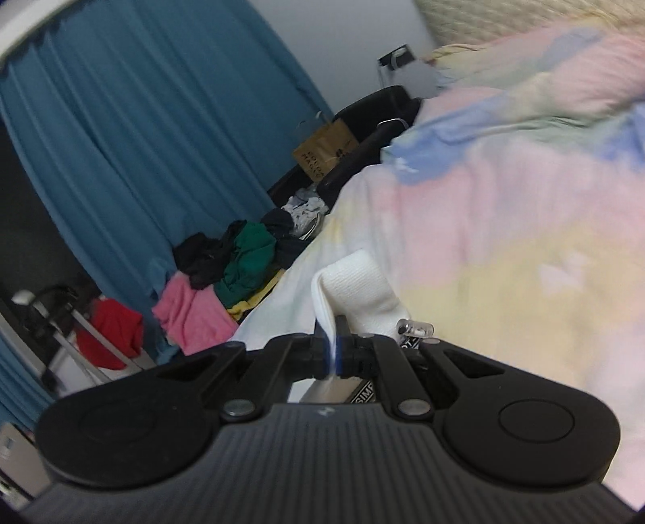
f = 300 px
**Question:** how far between the blue curtains at x=140, y=141 and the spot at x=269, y=199
Reply in plain English.
**Answer:** About 0.73 meters.

**Question:** How far is the bed cover at x=524, y=242 from me, looking through this camera? Reply in plain English.
**Answer:** Estimated at 0.30 meters.

